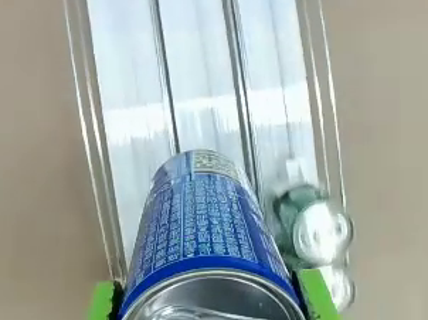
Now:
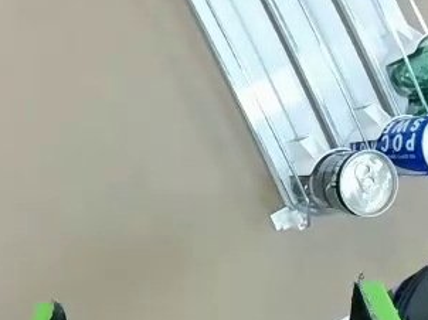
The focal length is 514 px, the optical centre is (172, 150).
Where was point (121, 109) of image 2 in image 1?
[10, 148]
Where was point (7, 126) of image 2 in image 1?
out of view
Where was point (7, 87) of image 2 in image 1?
out of view
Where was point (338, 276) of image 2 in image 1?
out of view
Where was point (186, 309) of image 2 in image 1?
out of view
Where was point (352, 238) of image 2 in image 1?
out of view
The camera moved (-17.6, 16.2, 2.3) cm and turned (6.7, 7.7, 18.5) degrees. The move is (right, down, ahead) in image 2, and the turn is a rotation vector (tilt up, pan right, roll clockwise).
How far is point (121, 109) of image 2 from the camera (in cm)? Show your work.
In image 1: (10, 148)
Lens distortion: too large to triangulate
Depth by eye ~ 47.6 cm
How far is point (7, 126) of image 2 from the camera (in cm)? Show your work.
In image 1: out of view, so can't triangulate
Depth by eye ~ 46.2 cm
